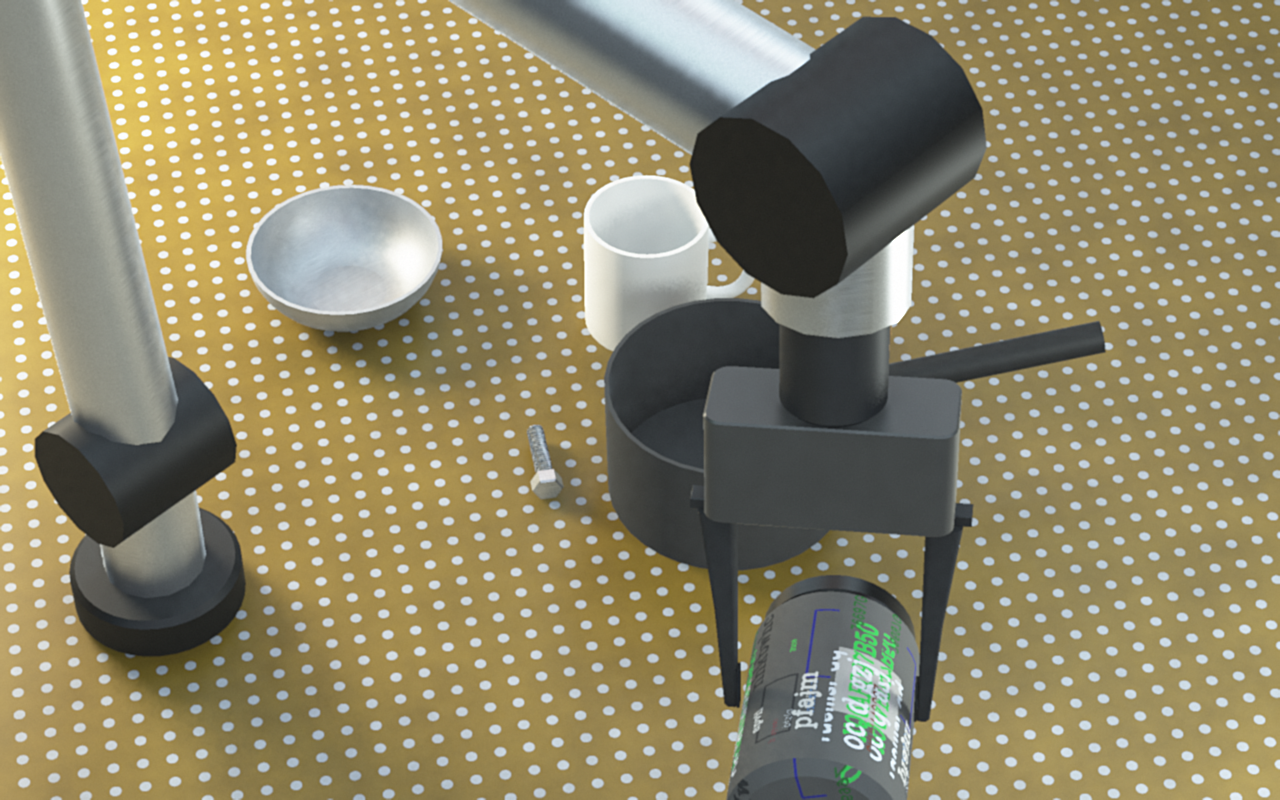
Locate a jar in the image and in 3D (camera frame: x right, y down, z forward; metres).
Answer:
(828, 696), at (0.089, 0.139, 1.300)

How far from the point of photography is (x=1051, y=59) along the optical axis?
7.400ft

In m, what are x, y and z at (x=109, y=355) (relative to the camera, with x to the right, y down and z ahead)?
(-0.316, -0.027, 1.649)

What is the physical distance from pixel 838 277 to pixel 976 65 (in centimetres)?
115.5

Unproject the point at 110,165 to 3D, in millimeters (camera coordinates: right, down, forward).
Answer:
(-303, -134, 1584)

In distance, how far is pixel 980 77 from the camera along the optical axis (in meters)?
2.238

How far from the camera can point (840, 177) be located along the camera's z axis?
111.0 cm

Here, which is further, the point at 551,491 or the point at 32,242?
the point at 551,491

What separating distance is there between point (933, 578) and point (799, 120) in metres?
0.260

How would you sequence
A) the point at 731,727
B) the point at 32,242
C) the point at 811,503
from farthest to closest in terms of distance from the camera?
the point at 731,727, the point at 32,242, the point at 811,503

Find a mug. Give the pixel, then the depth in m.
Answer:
[640, 278], 1.948 m

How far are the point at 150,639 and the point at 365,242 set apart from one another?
0.414 m

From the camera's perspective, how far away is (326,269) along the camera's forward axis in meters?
2.062

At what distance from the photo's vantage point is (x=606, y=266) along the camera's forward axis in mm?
1953

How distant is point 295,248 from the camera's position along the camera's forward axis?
2.061 metres

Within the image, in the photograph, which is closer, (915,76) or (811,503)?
(915,76)

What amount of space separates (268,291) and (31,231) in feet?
1.297

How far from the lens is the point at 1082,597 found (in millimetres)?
1840

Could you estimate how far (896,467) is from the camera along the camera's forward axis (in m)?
1.222
